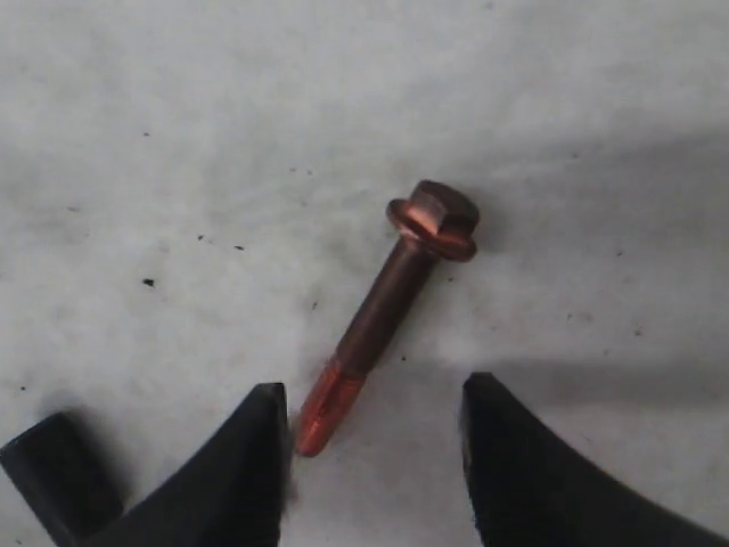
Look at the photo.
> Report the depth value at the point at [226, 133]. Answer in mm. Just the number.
124
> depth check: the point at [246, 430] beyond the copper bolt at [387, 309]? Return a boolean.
False
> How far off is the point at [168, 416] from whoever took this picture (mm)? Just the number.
144
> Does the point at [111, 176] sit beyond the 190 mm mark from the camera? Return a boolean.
False
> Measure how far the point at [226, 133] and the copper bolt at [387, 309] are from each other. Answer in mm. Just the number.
52
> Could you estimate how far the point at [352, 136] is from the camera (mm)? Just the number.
117
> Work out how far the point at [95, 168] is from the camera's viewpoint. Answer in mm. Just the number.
134
